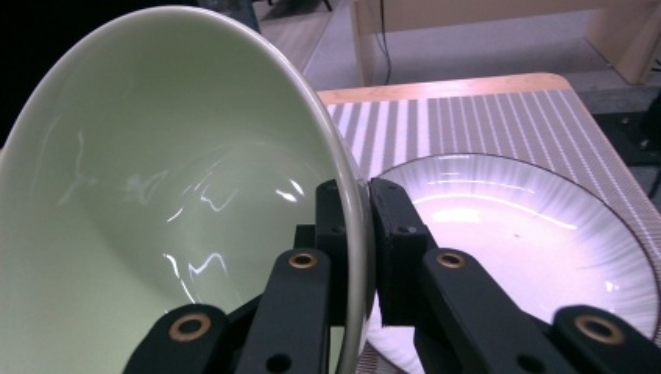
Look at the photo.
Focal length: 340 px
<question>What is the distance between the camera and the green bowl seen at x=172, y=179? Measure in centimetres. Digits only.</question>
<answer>17.5</answer>
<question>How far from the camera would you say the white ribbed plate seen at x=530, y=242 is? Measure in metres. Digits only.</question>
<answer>0.235</answer>
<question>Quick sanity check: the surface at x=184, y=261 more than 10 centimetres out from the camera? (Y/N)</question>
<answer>Y.</answer>
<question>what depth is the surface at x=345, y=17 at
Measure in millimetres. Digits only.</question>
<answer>2709</answer>
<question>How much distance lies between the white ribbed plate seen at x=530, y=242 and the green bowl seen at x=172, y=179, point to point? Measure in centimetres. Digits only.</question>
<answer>23.3</answer>
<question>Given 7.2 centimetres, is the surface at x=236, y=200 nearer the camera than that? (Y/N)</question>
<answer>N.</answer>
